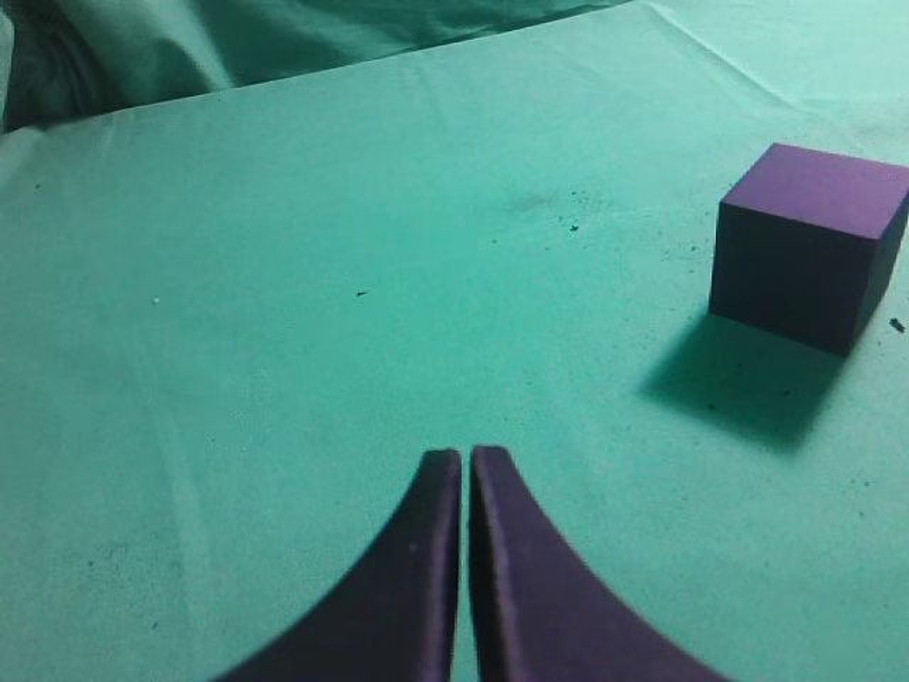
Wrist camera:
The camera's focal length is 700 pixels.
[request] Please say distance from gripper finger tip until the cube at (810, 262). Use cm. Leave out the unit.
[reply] 22.5
